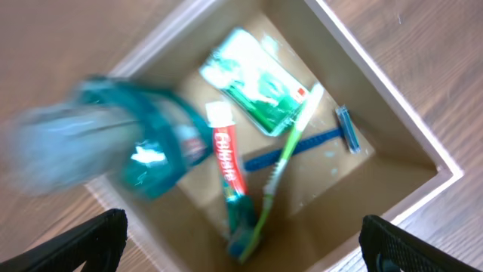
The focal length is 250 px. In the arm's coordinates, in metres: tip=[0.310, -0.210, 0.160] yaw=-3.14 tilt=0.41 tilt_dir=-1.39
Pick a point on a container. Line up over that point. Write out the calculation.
Container: at (341, 186)
Spot straight below the gripper: (252, 161)
Error right in the image ≈ 0.090 m
Error up in the image ≈ -0.023 m
Image right, in the arm's axes = (cos(yaw), sin(yaw)) = (cos(-3.14), sin(-3.14)) = (-1.000, -0.002)
Image up, in the arm's axes = (-sin(yaw), cos(yaw)) = (0.002, -1.000)
Move = error right · image right + error up · image up = 0.090 · (-1.000, -0.002) + (-0.023) · (0.002, -1.000) = (-0.090, 0.023) m
New position = tip + move = (0.310, -0.210) + (-0.090, 0.023) = (0.220, -0.187) m
Distance to move = √((-0.090)² + 0.023²) = 0.093 m
Already lined up (within 0.02 m)? 0.093 ≥ 0.02, so no
